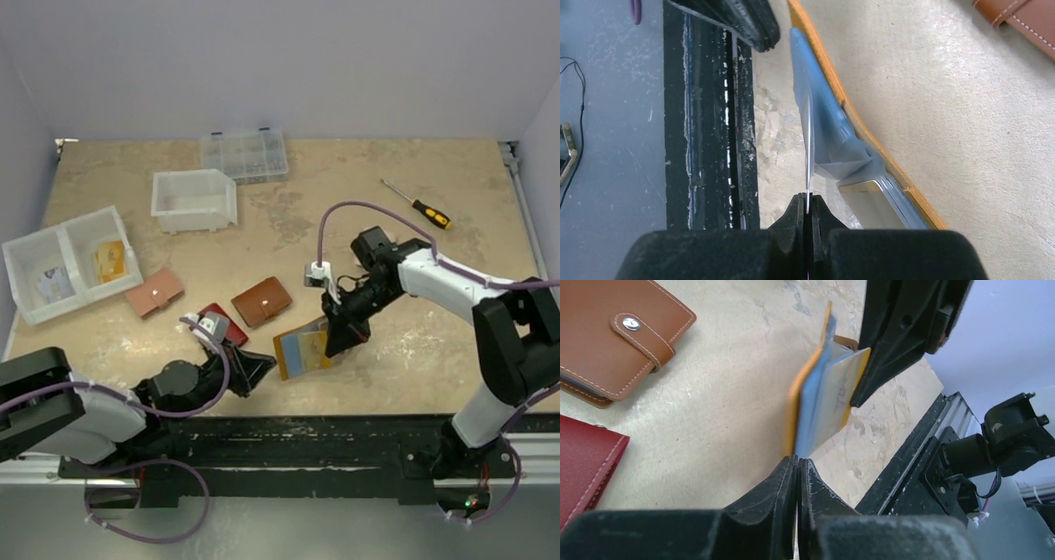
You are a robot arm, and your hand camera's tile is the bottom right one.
Is the pointing axis of your fingers within 17 mm of the whitish card at (x=844, y=387)?
No
Is the light blue card at (x=813, y=406) less than 81 mm away from the gripper tips or not?
Yes
How much further along its pointing direction must the tool tip go to reach the level of the whitish card at (x=844, y=387)? A rough figure will do.
Close to 70 mm.
